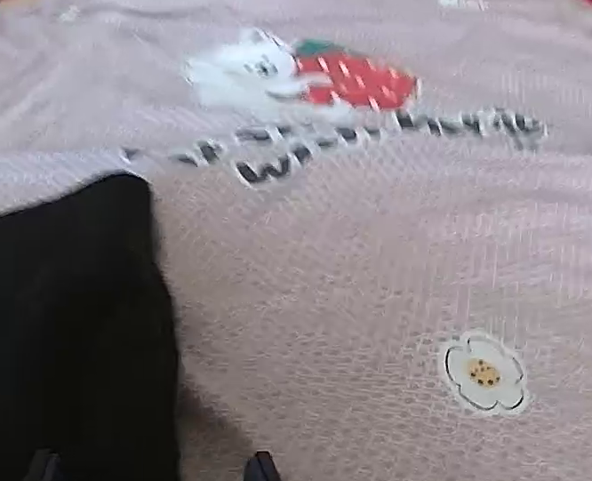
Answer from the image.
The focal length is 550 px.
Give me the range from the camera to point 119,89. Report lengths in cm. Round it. 35 centimeters
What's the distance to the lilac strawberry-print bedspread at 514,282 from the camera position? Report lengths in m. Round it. 0.21 meters
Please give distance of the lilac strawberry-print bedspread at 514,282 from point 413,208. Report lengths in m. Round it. 0.06 meters
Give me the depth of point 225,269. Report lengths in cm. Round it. 21 centimeters
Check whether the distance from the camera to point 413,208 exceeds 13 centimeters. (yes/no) yes
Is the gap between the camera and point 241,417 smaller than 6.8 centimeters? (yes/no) no
